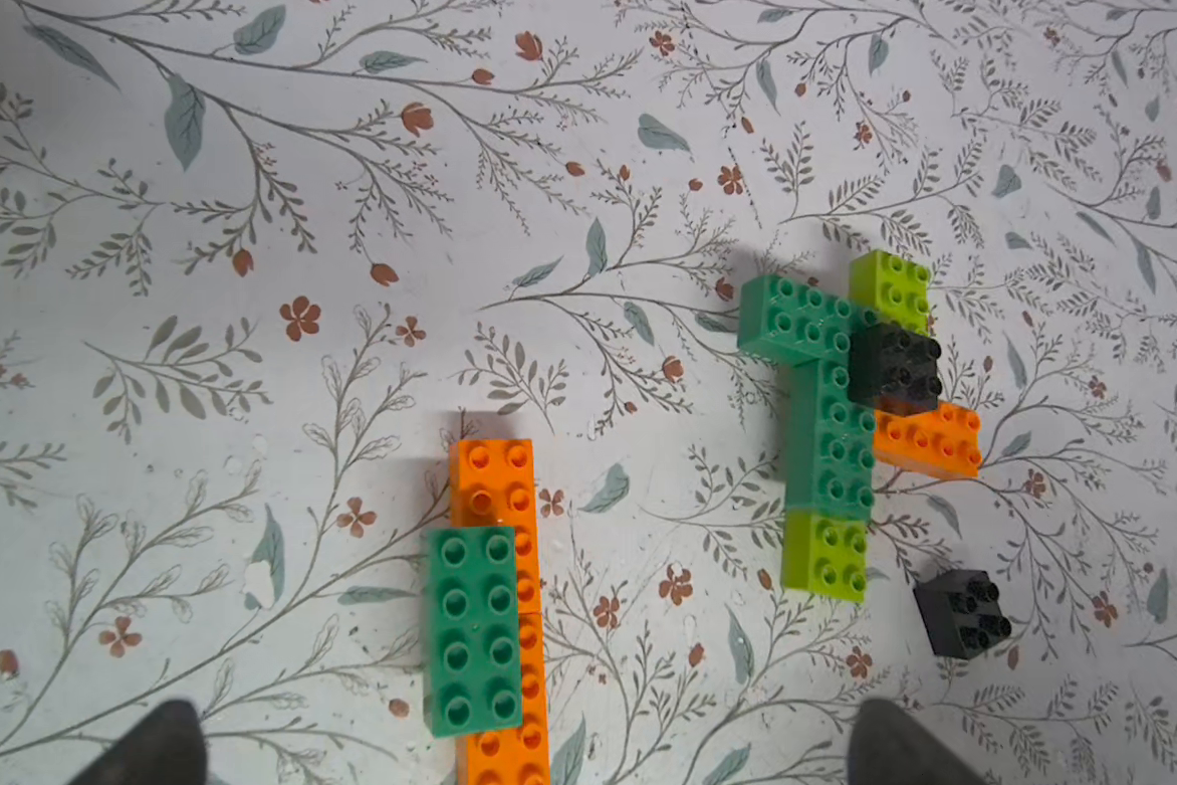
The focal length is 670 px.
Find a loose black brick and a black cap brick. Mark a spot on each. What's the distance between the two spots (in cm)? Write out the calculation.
Loose black brick: at (961, 613), depth ≈ 33.1 cm
Black cap brick: at (895, 366), depth ≈ 30.6 cm
Offset across the image ≈ 12.4 cm
Depth offset = 33.1 - 30.6 = 2.5 cm
Straight-line distance = sqrt(offset across the image^2 + depth offset^2) = sqrt(12.4^2 + 2.5^2) = 12.6 cm
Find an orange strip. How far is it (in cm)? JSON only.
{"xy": [505, 773], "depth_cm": 24.7}
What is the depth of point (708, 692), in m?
0.297
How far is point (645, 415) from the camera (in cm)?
31.8
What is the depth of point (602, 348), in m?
0.318
